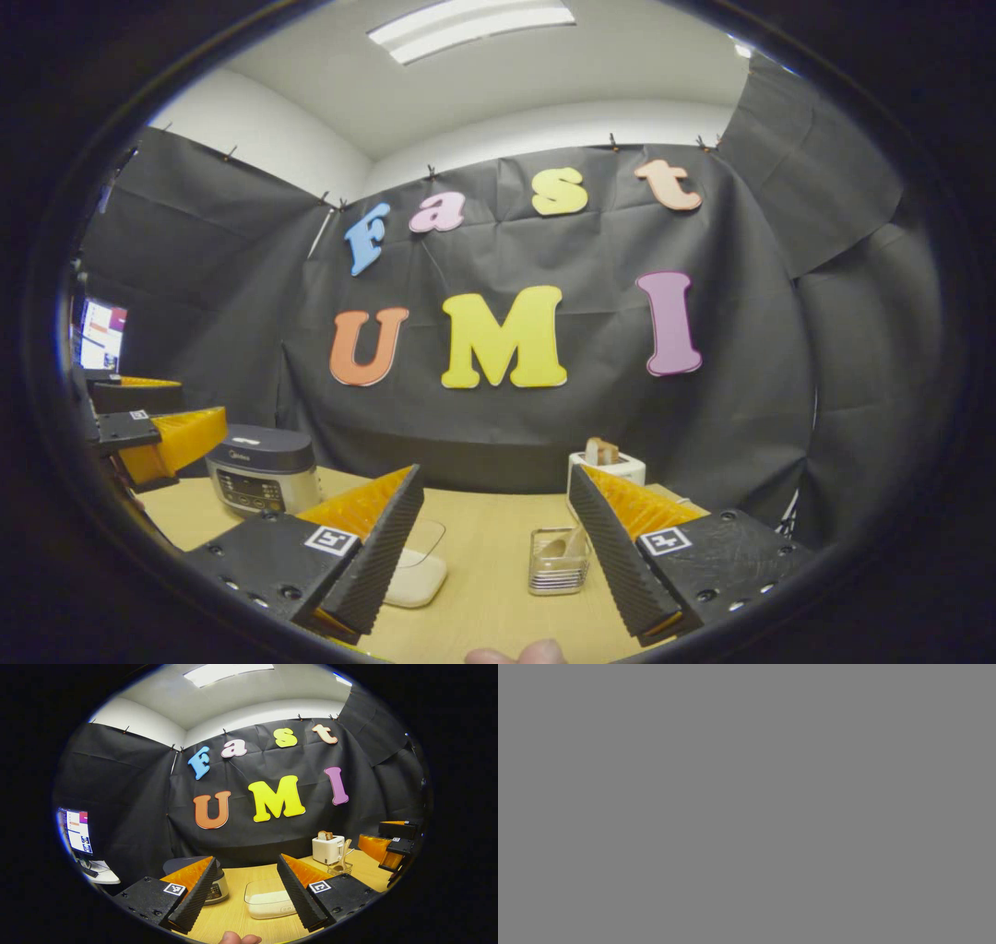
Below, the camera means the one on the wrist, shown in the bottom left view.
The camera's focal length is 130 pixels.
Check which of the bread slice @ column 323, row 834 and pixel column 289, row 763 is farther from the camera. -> pixel column 289, row 763
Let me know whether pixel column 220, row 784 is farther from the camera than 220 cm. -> no
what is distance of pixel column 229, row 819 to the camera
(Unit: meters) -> about 0.794 m
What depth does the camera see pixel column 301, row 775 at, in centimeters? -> about 70.8 cm
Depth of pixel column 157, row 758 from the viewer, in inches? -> about 34.1 in
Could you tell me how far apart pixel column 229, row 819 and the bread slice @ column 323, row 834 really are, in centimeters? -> about 58.0 cm
